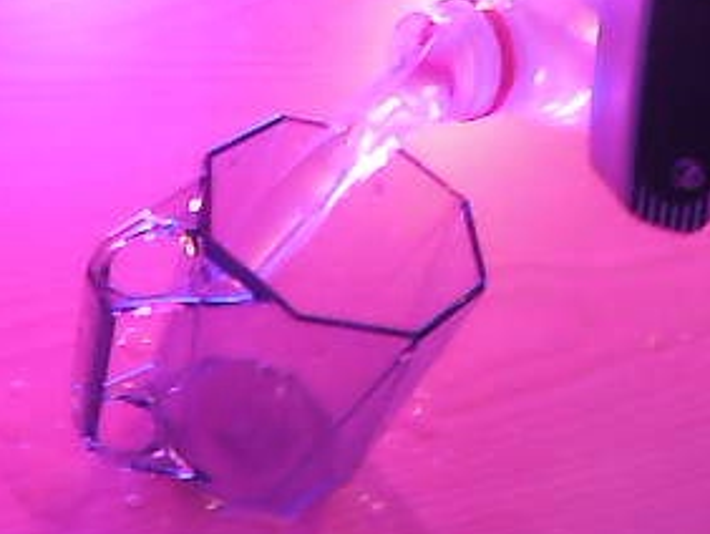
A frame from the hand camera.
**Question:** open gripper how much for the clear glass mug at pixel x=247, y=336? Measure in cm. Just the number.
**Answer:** 8.8

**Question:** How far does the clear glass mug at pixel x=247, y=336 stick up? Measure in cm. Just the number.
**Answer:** 10.5

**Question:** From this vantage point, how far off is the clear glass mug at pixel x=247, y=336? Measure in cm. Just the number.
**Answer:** 28.9

